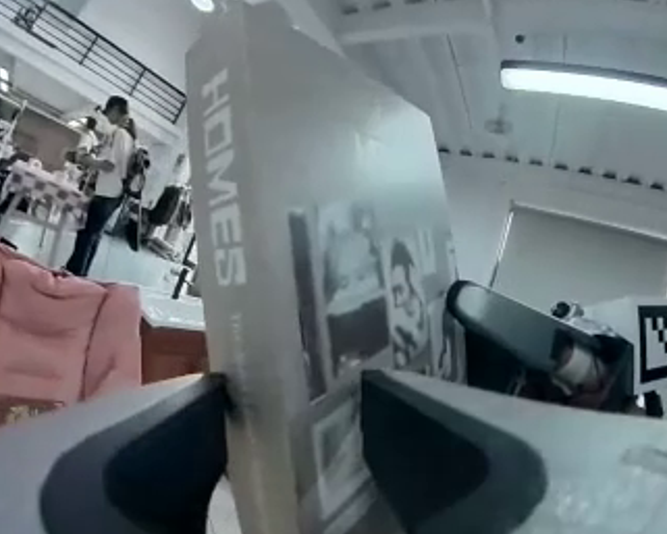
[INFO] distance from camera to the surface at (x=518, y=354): 0.6 feet
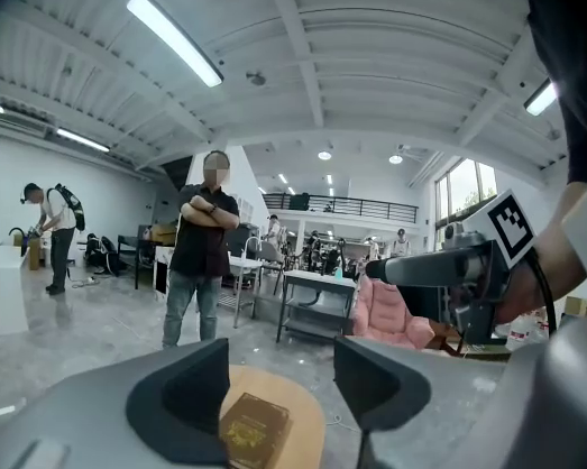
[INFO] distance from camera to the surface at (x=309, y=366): 4.0 feet
